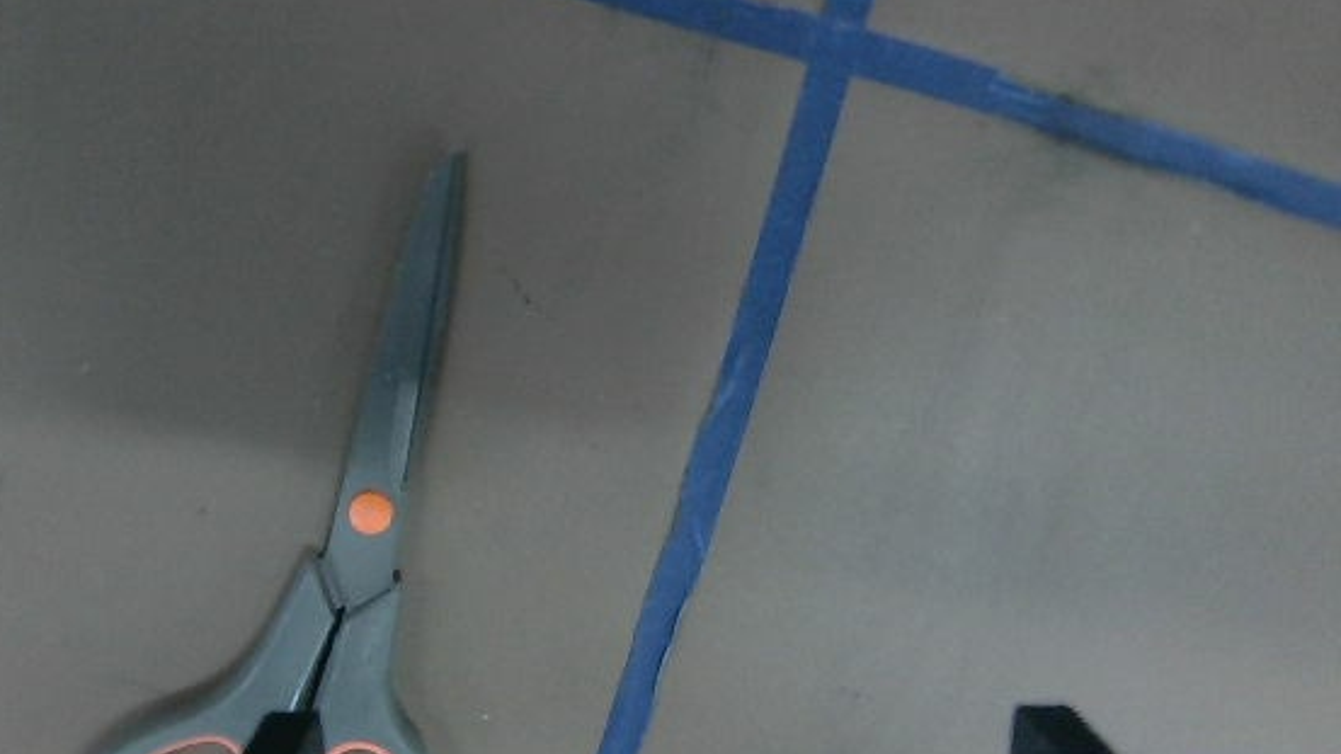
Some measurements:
Operator: Turned upside down by a half turn, would the image show the scissors in its right half?
A. no B. yes
Robot: B
Operator: Ignoring the half of the frame that the scissors is in, which half remains to look at, left or right?
A. left B. right
Robot: B
Operator: With y measured downward from the top of the image, whose center has the higher y number, the scissors or the blade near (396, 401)?
A. the blade B. the scissors
Robot: B
